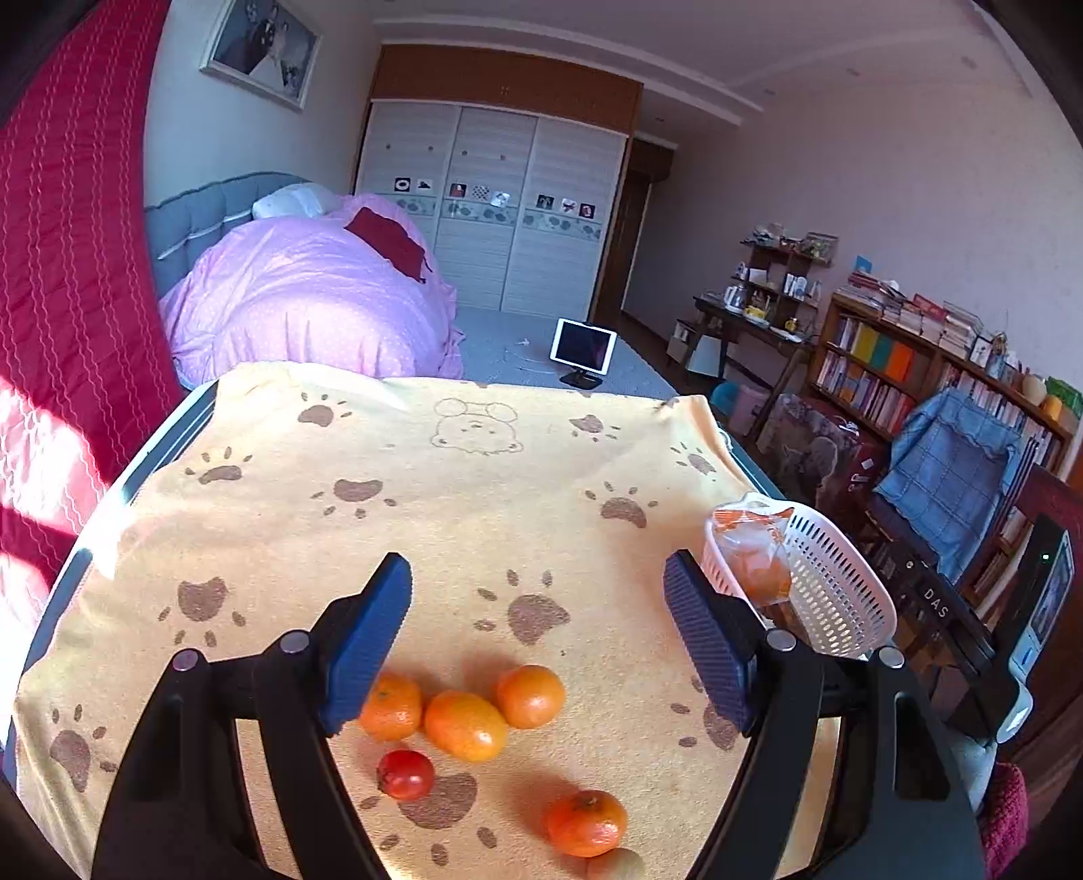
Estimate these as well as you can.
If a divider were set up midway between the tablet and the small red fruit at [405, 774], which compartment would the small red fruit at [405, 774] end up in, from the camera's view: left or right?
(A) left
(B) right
(A)

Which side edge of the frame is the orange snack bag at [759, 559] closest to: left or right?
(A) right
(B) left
(A)

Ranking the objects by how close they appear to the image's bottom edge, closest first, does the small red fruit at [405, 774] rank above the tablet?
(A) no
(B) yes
(B)

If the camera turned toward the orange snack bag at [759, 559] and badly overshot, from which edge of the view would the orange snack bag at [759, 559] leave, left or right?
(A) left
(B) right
(A)

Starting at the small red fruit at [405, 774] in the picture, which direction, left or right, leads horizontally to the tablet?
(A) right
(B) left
(A)

